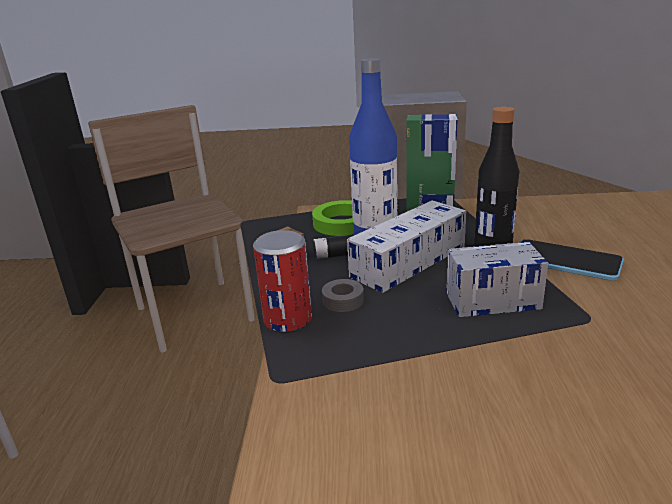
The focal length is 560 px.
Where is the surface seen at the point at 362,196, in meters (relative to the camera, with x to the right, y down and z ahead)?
(0.043, -0.089, 0.901)

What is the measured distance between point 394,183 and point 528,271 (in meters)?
0.274

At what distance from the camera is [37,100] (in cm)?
221.3

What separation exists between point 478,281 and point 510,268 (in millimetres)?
44

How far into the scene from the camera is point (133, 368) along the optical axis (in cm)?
215.4

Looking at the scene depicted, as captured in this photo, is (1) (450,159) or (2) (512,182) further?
(1) (450,159)

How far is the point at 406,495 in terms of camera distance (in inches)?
19.74

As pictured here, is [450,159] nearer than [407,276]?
No

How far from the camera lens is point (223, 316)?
2445 millimetres

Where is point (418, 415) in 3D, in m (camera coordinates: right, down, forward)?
(0.088, 0.173, 0.590)

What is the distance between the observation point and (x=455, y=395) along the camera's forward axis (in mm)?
614

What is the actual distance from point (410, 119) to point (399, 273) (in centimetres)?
28.8

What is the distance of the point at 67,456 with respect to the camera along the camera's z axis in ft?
5.811

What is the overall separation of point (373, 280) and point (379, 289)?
0.052ft

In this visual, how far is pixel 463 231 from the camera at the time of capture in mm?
912

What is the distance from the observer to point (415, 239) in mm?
828

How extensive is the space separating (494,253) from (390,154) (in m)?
0.236

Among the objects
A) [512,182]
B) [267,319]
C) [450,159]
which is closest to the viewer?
[267,319]

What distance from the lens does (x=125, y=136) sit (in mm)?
2242

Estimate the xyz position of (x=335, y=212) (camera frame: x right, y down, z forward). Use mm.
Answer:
(0, -76, 1075)

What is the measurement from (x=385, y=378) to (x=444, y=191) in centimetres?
45.2

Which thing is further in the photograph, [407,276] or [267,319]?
[407,276]

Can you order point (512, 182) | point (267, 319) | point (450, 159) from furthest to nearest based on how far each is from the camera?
1. point (450, 159)
2. point (512, 182)
3. point (267, 319)
